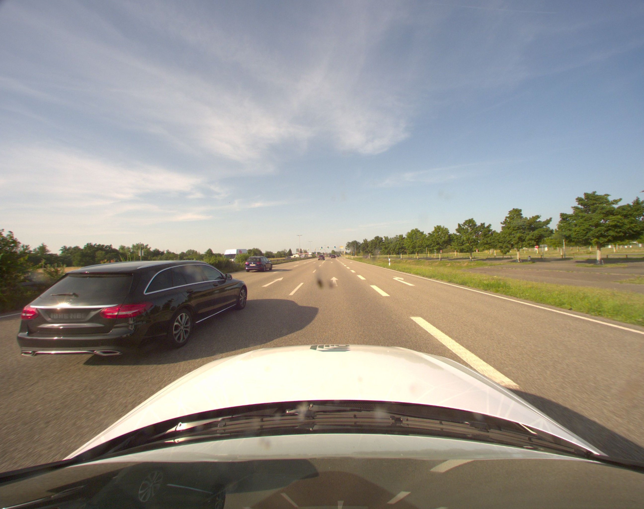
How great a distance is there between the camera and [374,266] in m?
28.8

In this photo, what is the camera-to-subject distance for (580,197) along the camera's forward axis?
28.6m

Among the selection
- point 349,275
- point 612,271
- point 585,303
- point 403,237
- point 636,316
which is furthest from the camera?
point 403,237

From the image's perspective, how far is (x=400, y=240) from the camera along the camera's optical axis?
72148 mm

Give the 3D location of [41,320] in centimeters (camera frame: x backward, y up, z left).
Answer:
(-217, -60, 257)

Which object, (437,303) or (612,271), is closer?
(437,303)

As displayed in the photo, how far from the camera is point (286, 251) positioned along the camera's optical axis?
60.0m

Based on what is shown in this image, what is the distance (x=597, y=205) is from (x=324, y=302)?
35.9 m

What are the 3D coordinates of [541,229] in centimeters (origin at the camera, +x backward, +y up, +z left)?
(-3384, 333, -3015)

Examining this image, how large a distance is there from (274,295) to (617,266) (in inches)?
1414

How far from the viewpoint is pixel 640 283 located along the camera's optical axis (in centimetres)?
1636

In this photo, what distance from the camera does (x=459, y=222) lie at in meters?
47.1

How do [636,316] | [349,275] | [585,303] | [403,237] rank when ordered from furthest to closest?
[403,237] → [349,275] → [585,303] → [636,316]

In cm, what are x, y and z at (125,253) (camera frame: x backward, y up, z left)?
(-1166, 0, 972)

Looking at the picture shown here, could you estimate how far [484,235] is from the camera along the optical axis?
43.8 meters

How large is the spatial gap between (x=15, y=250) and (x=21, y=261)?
413mm

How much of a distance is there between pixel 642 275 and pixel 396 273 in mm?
19615

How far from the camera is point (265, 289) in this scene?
10689 mm

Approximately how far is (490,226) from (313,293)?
4806 cm

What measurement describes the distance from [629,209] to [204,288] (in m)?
40.5

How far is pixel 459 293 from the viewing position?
9.02 meters

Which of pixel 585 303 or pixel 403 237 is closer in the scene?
pixel 585 303

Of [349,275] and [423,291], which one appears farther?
[349,275]
